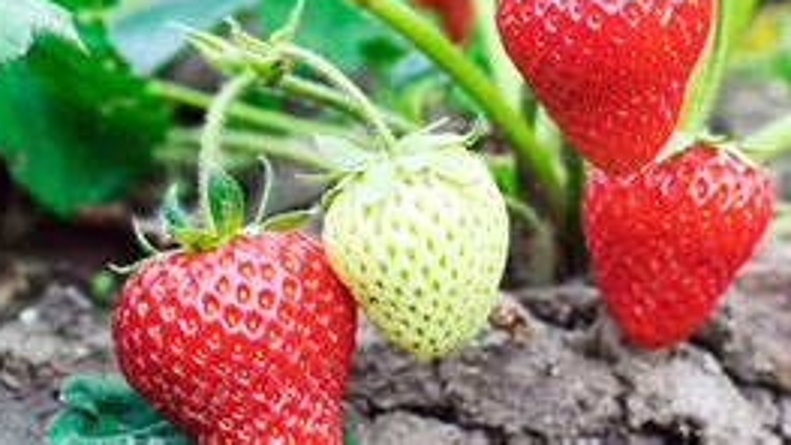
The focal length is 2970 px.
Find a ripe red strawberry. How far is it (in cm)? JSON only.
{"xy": [606, 46], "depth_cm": 46.9}
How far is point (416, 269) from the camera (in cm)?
46.8
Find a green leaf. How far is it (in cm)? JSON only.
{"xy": [67, 103], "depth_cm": 58.4}
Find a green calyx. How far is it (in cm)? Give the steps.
Position in the image: (221, 214)
Endpoints: (115, 269), (308, 211)
Apparent size = sqrt((308 - 115)**2 + (269 - 211)**2) = 202 px
Actual size ~ 3.2 cm
Depth = focal length * actual size / apparent size = 2970 * 3.2 / 202 = 47.0 cm
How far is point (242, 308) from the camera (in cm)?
46.4
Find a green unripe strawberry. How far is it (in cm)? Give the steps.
Position in the image: (419, 245)
Endpoints: (404, 139), (434, 356)
Apparent size = sqrt((434 - 404)**2 + (356 - 139)**2) = 219 px
Actual size ~ 3.5 cm
Depth = focal length * actual size / apparent size = 2970 * 3.5 / 219 = 47.5 cm
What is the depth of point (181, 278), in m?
0.466
